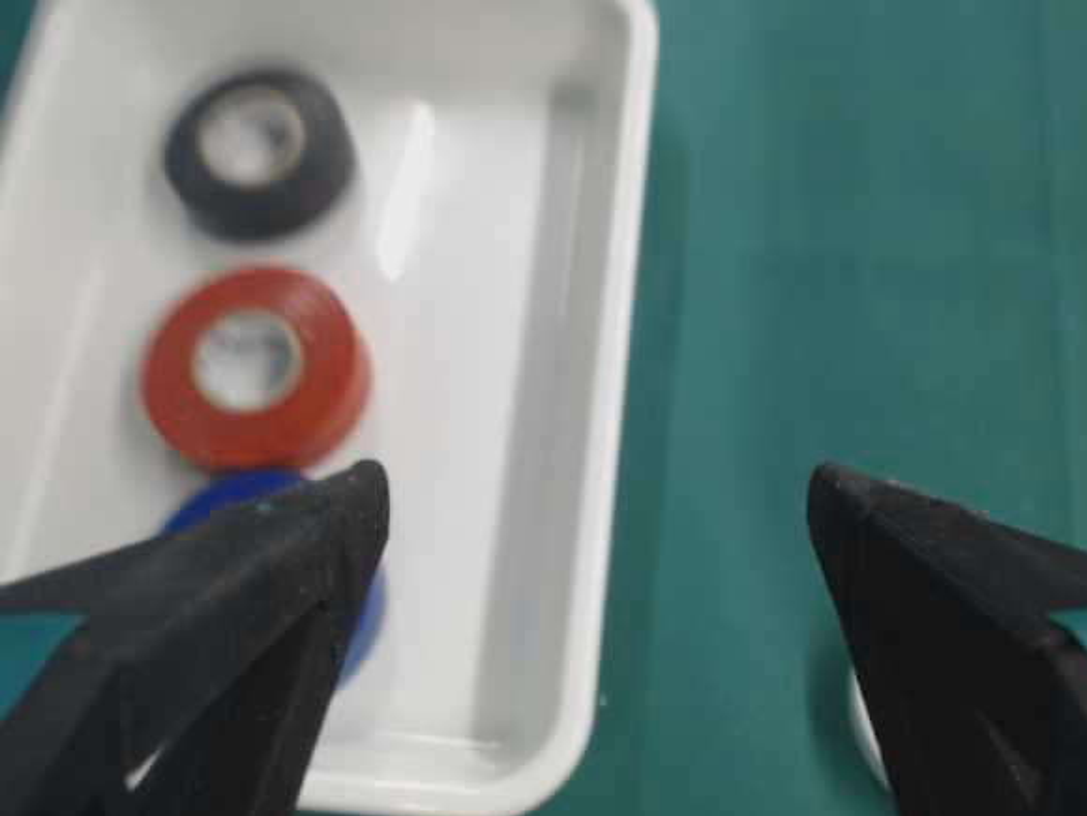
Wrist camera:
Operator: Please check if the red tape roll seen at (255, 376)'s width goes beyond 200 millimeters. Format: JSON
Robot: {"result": false}
